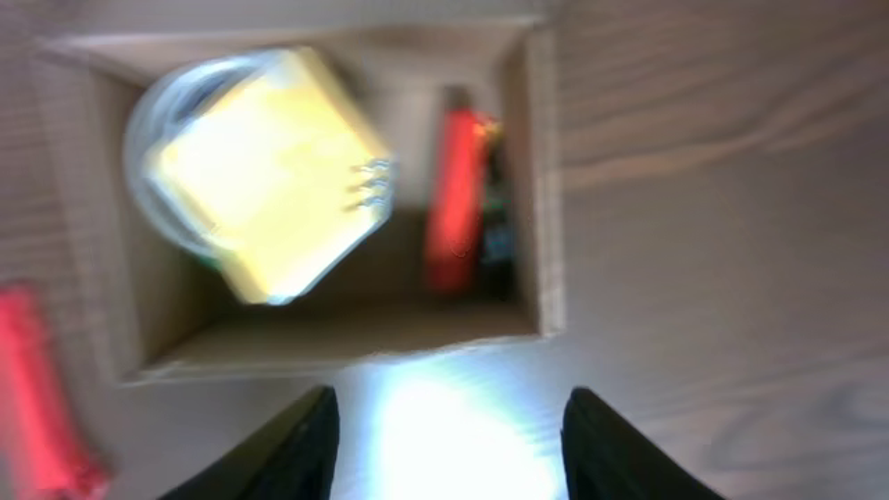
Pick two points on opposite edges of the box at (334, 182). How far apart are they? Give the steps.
Physical span ~ 30.8 cm
Edge pixels: (60, 194), (556, 173)
Span in pixels = sqrt((556 - 60)**2 + (194 - 173)**2) = 496 px
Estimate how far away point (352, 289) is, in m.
0.290
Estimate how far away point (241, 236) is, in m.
0.181
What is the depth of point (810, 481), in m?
0.333
